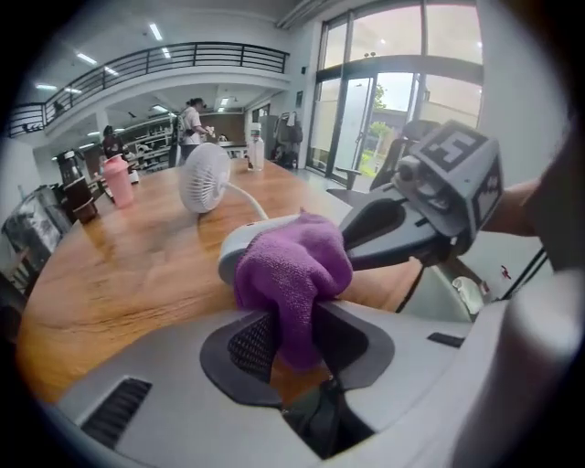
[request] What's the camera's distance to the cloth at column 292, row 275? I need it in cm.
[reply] About 8.6 cm
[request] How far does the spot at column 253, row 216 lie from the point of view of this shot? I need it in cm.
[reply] About 29.3 cm
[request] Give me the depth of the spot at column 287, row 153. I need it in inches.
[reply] About 137.0 in
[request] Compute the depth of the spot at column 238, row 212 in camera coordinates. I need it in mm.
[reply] About 299 mm
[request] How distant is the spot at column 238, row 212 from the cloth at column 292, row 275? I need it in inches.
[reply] About 10.1 in
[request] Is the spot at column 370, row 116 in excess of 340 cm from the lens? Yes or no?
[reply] No
